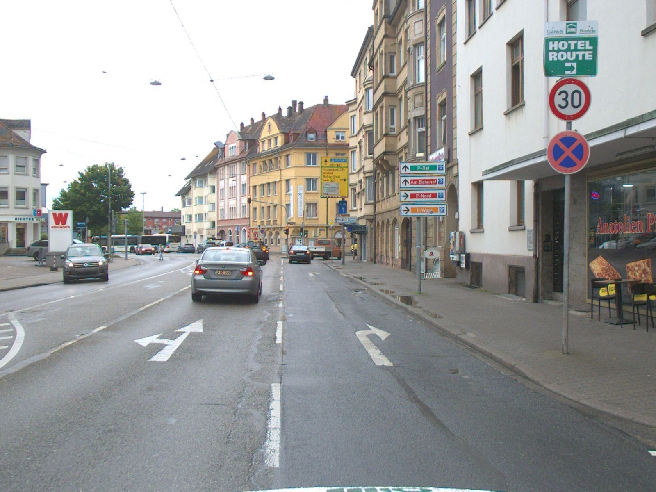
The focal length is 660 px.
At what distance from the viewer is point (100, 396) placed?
6.75 meters

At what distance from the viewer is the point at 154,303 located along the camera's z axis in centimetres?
1630

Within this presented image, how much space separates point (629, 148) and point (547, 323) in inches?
132

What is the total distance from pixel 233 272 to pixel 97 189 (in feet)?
217

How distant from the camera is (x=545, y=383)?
796 centimetres

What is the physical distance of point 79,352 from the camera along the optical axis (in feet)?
30.4

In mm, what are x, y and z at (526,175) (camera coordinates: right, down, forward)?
(4997, -1694, 16548)

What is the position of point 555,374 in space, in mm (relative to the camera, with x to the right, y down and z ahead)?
(2869, 1548, 8284)

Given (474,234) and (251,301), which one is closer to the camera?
(251,301)

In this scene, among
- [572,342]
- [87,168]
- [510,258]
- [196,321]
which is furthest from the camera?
[87,168]

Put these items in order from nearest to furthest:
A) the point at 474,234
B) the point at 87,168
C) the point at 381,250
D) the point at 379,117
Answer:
1. the point at 474,234
2. the point at 379,117
3. the point at 381,250
4. the point at 87,168

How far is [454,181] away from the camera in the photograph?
25.8 meters

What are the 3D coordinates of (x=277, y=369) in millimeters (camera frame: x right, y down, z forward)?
(-639, 1482, 8370)

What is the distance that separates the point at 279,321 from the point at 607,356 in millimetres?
6572

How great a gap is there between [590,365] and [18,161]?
2884 inches

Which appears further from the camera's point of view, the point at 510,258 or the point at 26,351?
the point at 510,258

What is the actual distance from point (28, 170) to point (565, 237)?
68227 millimetres

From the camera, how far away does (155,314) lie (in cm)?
1408

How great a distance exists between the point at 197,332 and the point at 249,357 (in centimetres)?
250

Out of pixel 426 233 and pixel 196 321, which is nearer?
pixel 196 321

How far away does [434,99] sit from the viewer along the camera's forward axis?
28.9 m

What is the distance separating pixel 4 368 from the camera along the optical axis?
7.91 metres

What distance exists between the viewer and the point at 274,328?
12306mm
